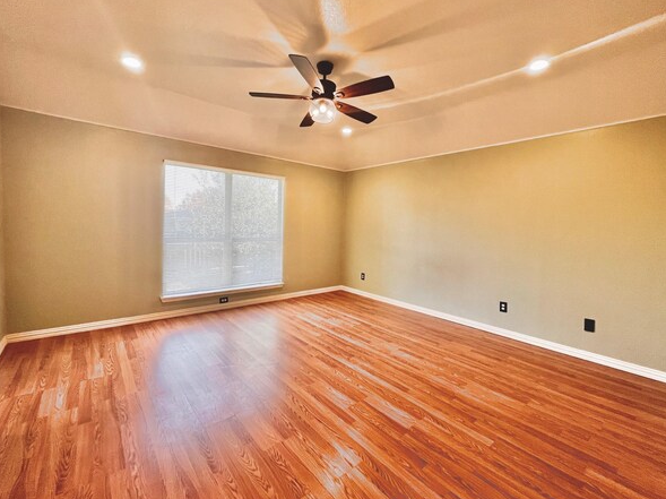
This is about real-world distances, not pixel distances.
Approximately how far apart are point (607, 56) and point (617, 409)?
2600 millimetres

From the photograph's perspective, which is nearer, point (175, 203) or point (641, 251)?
point (641, 251)

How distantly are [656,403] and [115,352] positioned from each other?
4750 mm

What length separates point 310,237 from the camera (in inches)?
209

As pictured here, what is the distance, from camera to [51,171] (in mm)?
3072

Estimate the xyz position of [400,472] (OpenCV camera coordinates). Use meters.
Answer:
(0.36, 1.18, 1.53)

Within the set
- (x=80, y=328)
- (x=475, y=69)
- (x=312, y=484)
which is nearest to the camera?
(x=312, y=484)

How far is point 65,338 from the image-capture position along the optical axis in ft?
10.2

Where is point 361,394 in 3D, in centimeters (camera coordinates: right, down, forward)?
(23, 113, 223)

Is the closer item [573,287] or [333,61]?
[333,61]

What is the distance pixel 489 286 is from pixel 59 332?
521 cm

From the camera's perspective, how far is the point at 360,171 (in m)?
5.41

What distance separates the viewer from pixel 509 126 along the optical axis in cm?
311

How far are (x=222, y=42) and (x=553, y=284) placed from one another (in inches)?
157

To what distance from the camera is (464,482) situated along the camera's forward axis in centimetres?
147

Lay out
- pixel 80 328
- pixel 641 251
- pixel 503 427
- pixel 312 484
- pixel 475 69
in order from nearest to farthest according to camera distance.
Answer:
pixel 312 484
pixel 503 427
pixel 475 69
pixel 641 251
pixel 80 328

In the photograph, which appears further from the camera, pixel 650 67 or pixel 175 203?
pixel 175 203

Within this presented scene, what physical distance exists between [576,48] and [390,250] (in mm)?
3360

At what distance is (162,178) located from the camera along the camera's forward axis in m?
3.71

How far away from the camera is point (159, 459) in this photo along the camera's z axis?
1579 millimetres

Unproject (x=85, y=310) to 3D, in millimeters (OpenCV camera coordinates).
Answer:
(-2932, 715, 3344)

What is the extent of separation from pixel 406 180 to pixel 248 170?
102 inches

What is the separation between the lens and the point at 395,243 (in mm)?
4800
